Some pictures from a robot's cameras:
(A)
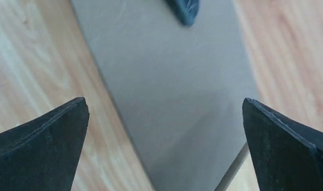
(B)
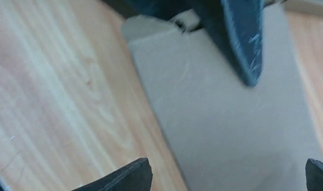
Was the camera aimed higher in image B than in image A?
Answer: yes
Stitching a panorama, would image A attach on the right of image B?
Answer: yes
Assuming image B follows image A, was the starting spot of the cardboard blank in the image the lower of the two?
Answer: no
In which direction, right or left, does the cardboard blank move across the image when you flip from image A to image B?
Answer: right
